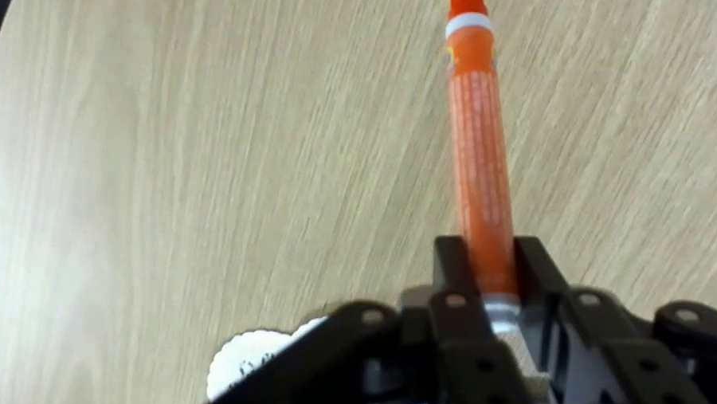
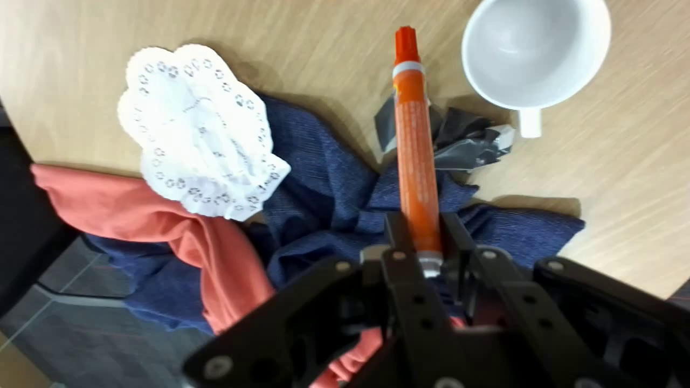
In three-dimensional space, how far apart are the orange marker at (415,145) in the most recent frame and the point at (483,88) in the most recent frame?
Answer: 16.2 cm
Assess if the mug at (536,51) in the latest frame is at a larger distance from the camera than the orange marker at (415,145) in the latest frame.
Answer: Yes
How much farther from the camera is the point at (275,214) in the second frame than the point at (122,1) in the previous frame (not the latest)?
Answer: 17.6 cm
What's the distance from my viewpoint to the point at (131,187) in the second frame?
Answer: 57.0 cm
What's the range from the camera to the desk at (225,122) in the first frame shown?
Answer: 31.5 cm
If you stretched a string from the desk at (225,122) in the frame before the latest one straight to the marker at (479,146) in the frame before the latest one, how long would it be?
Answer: 18.6 cm
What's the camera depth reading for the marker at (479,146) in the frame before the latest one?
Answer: 16.3 cm
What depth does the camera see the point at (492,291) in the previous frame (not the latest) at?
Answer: 14.8 cm
